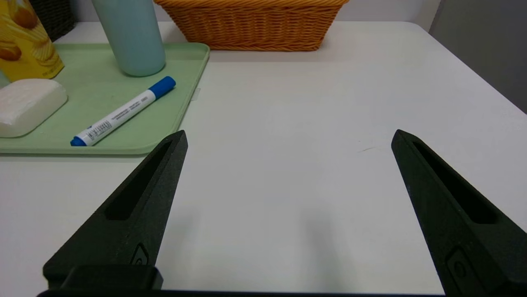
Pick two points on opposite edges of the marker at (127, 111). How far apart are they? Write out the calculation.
Real span: about 13.7 cm
Edges: (75, 146), (174, 81)
Apparent span = sqrt((174 - 75)^2 + (146 - 81)^2) = 118 px
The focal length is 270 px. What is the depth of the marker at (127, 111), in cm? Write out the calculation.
Depth = focal length * real span / apparent span = 270 * 13.7 / 118 = 31.3 cm
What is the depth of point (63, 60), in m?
0.416
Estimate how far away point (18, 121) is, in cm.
27.3
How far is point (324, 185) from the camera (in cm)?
23.1
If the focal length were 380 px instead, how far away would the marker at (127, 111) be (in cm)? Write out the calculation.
Depth = focal length * real span / apparent span = 380 * 13.7 / 118 = 44.1 cm
